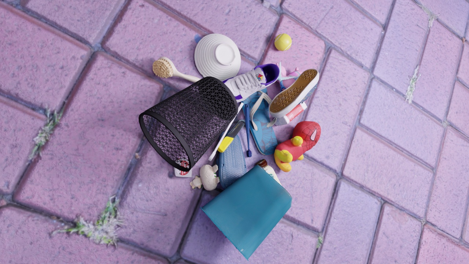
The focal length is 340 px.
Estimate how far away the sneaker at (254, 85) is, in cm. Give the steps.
Edge pixels: (230, 91), (278, 67)
Real span across the view ≈ 18.2 cm
Span in pixels = √((278 − 230)² + (91 − 67)²) = 54 px
Depth = focal length × real span ÷ span in pixels = 340 × 18.2 ÷ 54 = 114.6 cm
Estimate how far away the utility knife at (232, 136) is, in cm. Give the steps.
Edge pixels: (243, 119), (219, 152)
Real span across the view ≈ 13.7 cm
Span in pixels = √((243 − 219)² + (152 − 119)²) = 41 px
Depth = focal length × real span ÷ span in pixels = 340 × 13.7 ÷ 41 = 113.6 cm
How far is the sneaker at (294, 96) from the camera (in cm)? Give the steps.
Edge pixels: (270, 114), (318, 72)
Real span across the view ≈ 22.6 cm
Span in pixels = √((318 − 270)² + (114 − 72)²) = 64 px
Depth = focal length × real span ÷ span in pixels = 340 × 22.6 ÷ 64 = 120.1 cm
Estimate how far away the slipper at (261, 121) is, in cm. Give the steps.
Edge pixels: (258, 91), (264, 155)
Real span across the view ≈ 23.0 cm
Span in pixels = √((264 − 258)² + (155 − 91)²) = 64 px
Depth = focal length × real span ÷ span in pixels = 340 × 23.0 ÷ 64 = 122.2 cm
